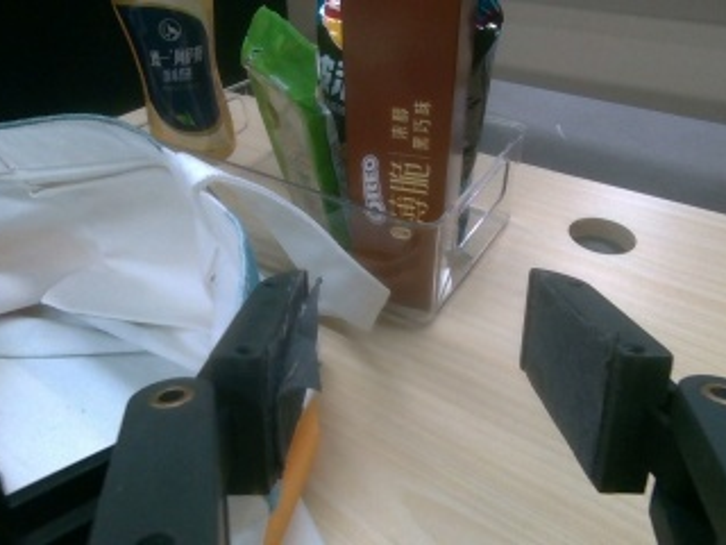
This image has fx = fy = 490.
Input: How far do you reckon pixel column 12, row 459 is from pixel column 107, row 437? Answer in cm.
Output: 4.4 cm
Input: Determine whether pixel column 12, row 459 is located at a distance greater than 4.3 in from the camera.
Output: Yes
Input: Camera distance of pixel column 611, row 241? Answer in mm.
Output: 383 mm
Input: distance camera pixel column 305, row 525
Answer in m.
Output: 0.214 m
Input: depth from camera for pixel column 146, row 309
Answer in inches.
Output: 11.6 in
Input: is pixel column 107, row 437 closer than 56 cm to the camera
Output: Yes
